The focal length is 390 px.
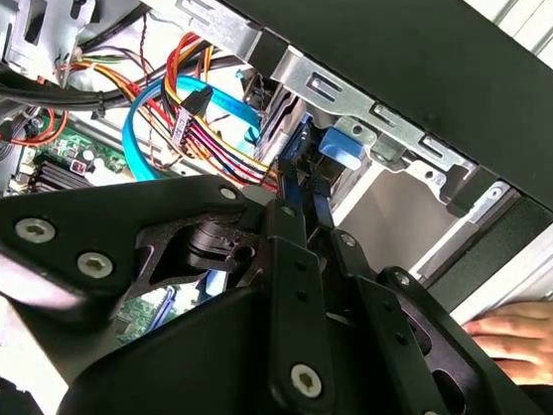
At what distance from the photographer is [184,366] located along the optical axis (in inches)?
2.52

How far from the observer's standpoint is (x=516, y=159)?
0.14 meters

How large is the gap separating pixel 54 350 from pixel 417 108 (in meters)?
0.12

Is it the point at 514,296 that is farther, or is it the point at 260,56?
the point at 514,296

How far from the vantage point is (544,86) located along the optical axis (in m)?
0.13

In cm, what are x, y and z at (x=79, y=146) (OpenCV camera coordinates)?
(-15.3, -4.7, 30.3)

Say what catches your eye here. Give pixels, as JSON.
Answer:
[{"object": "light blue ribbon cable", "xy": [129, 141]}, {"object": "disk", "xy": [304, 184]}]

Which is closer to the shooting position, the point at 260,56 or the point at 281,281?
the point at 281,281

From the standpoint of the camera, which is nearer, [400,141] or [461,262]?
[400,141]

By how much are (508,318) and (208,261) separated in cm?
37.7

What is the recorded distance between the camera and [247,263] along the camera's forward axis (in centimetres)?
11.5

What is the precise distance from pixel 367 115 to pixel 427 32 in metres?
0.03

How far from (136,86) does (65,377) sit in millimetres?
196

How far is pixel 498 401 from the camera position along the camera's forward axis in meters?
0.08

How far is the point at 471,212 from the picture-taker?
0.16 meters

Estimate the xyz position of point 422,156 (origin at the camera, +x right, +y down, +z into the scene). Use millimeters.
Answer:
(53, -19, 144)

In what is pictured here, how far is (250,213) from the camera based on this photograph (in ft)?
0.38

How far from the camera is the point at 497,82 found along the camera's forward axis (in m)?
0.13
